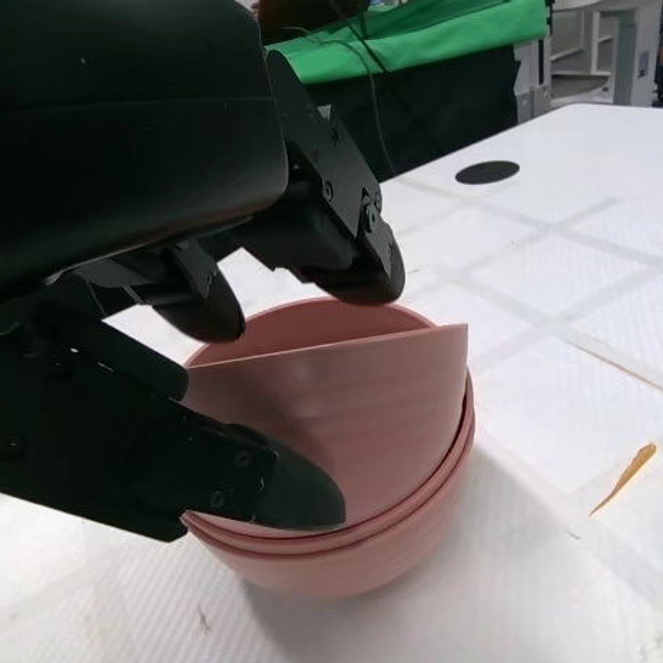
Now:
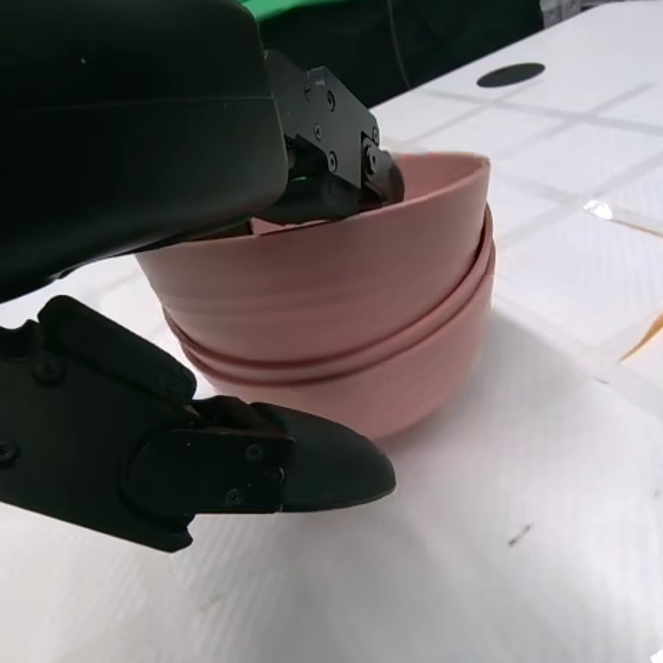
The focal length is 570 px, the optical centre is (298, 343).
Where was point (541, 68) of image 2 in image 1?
[516, 167]
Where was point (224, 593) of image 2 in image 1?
out of view
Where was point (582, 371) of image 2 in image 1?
[555, 522]
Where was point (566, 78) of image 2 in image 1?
[539, 181]
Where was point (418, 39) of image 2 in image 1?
[399, 117]
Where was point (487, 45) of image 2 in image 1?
[464, 124]
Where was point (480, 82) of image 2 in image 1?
[458, 177]
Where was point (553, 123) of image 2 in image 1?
[527, 232]
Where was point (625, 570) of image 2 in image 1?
out of view
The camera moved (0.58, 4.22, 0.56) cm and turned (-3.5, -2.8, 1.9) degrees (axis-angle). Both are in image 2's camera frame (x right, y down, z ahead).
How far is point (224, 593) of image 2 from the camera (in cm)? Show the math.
In image 1: out of view, so can't triangulate
Estimated depth ~ 18.2 cm
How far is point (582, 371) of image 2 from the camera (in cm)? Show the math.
In image 1: (555, 522)
Lens distortion: small
Corrected for the turn = (555, 522) rotated by (3.5, 2.8, -1.9) degrees = (590, 479)
Parallax in y = 479 - 371 = 108 px
Pixels from centre = 479 - 343 = 136 px
Depth = (focal length * move down - pixels from centre * move ahead) / parallax = (570 * 4.22 - 136 * 0.56) / 108 = (2405.4 - 76.16) / 108 = 2329.24 / 108 = 21.6 cm
